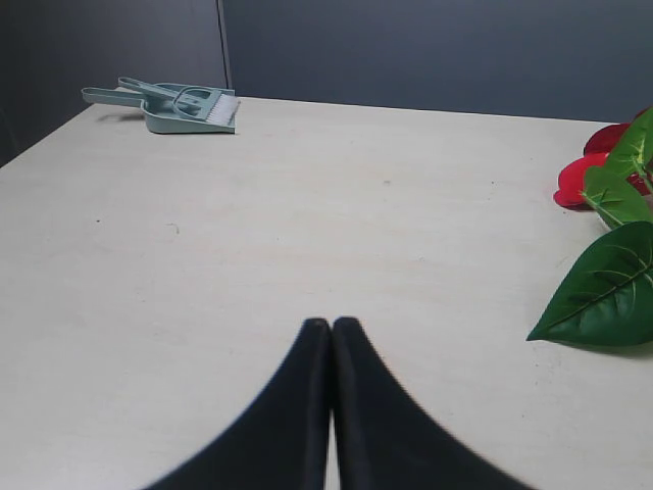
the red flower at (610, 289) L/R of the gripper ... Right.
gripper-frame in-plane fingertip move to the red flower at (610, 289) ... Right: 7.4 in, then down: 3.4 in.
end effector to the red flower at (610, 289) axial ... 7.8 in.
